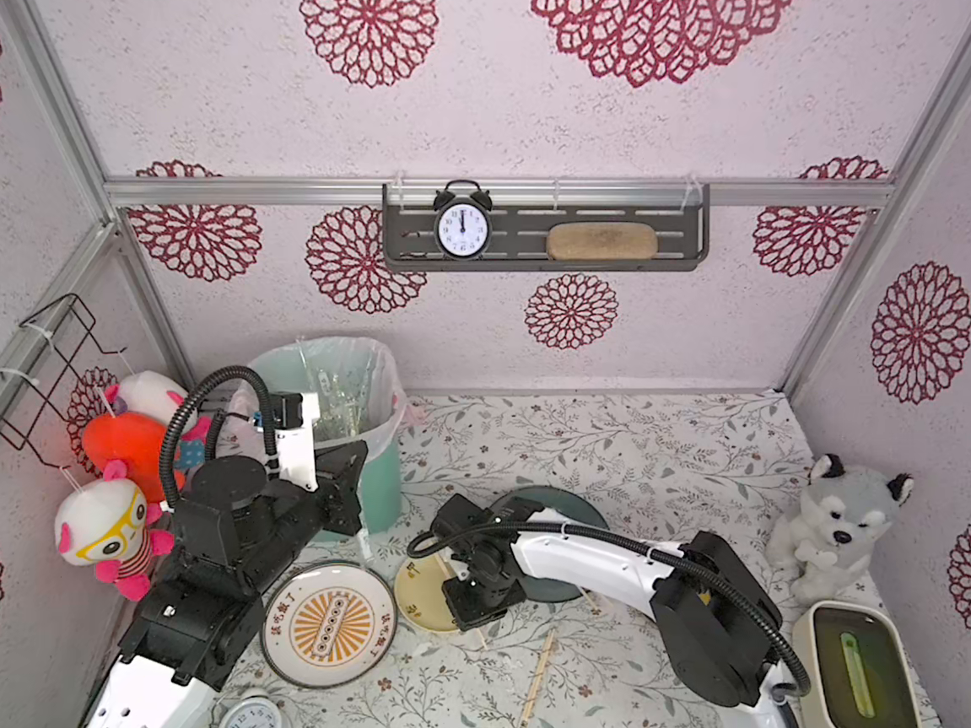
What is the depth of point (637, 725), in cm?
84.7
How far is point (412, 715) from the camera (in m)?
0.85
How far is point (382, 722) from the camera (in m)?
0.85
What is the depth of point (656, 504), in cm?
107.2
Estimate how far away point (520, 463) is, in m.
1.13
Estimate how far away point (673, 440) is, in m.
1.17
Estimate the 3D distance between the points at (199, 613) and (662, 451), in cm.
88.9
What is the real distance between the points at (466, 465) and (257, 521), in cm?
65.8
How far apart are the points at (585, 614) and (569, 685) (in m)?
0.11
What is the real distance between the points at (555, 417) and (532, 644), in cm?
45.7
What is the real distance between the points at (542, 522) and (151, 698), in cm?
38.9
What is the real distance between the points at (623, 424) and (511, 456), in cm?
23.1
